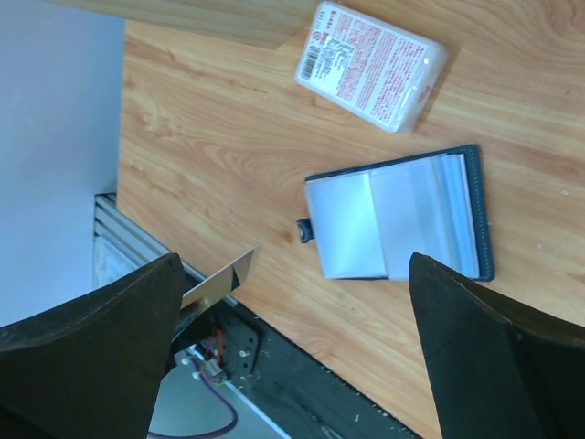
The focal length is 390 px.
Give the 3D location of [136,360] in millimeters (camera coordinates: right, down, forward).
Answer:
(-42, 38, 107)

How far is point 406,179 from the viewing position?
0.309m

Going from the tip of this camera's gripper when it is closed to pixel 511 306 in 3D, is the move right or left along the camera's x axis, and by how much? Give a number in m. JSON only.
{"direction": "right", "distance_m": 0.056}

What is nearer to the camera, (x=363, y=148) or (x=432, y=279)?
(x=432, y=279)

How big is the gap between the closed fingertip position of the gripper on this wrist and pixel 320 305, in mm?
270

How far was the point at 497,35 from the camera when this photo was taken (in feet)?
0.867

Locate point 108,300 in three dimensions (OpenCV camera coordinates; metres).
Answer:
(-0.046, 0.020, 0.098)

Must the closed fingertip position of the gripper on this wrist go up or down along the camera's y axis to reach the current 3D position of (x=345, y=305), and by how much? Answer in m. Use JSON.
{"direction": "down", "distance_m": 0.068}

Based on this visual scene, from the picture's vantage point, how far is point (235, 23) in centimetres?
31.6

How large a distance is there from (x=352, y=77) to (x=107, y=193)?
20.78 inches

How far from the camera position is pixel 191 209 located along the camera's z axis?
0.516 m

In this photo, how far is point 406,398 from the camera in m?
0.364

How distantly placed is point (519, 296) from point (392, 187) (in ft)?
0.407

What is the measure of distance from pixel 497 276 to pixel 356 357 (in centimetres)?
16.4

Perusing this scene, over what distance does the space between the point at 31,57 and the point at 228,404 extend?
532mm

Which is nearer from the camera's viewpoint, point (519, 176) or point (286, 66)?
point (519, 176)

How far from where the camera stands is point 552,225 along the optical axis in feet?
0.869

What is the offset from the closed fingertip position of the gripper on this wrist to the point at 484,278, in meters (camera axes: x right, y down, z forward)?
(0.149, 0.027, 0.142)

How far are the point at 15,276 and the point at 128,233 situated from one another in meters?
0.190

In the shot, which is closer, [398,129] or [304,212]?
[398,129]

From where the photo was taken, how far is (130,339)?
102mm

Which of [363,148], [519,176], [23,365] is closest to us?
[23,365]

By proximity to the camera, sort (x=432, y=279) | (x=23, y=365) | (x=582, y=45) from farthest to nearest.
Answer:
(x=582, y=45), (x=432, y=279), (x=23, y=365)

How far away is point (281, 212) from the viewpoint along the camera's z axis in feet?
1.370

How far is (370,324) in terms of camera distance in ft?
1.223

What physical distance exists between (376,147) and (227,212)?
0.689ft

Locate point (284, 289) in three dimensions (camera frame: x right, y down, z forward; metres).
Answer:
(-0.008, 0.077, 0.436)
